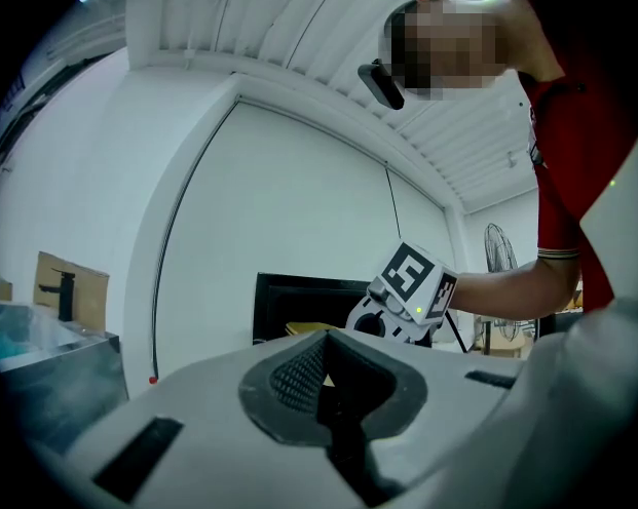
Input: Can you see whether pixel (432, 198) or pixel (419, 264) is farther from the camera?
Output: Pixel (432, 198)
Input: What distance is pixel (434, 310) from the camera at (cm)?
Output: 14.0 cm
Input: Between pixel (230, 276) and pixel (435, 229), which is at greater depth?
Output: Pixel (435, 229)
